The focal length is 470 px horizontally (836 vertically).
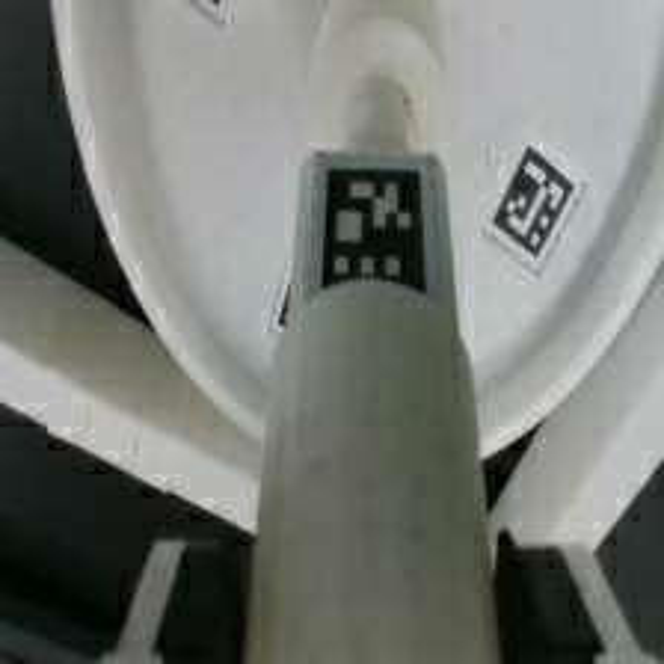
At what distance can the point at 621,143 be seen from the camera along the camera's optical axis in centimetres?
15.7

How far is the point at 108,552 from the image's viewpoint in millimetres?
265

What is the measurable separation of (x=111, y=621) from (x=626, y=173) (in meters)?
0.299

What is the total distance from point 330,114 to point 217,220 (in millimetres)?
75

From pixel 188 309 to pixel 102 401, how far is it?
3.9cm

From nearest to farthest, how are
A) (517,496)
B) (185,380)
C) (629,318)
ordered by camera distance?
(629,318), (185,380), (517,496)

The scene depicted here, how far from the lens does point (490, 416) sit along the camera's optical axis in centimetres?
19.5

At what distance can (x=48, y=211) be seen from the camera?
18.8 cm

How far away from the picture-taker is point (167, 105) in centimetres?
16.3

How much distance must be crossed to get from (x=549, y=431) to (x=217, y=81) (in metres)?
0.160

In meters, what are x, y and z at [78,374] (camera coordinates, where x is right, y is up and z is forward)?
(-0.100, -0.011, 0.183)

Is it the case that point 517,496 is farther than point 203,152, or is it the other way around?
point 517,496

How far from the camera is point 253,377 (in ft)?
0.661

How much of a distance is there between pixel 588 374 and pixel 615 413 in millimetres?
15

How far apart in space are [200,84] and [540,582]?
135 mm

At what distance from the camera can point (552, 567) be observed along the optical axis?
75mm

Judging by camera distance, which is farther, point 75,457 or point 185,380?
point 75,457

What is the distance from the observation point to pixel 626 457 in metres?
0.178

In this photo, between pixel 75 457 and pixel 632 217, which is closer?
pixel 632 217

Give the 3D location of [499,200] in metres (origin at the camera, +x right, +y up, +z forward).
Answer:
(0.058, 0.025, 0.167)

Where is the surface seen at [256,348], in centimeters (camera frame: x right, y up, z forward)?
(-3.4, -0.5, 19.9)

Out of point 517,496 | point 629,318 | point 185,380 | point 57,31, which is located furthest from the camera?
point 517,496

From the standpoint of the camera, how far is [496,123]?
6.18 inches
